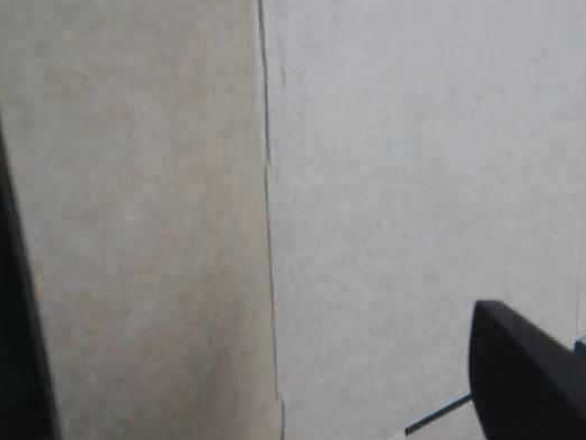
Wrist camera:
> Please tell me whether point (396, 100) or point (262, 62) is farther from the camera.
I think point (396, 100).
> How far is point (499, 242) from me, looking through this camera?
The depth is 24.1 cm.
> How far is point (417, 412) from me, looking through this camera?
About 23.3 cm from the camera.
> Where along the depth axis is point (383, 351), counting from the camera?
Roughly 21.4 cm.
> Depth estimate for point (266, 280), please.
Somewhere near 17.1 cm.
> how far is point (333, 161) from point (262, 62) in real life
I get 4.2 cm.
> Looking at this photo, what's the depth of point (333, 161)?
I'd estimate 18.3 cm.
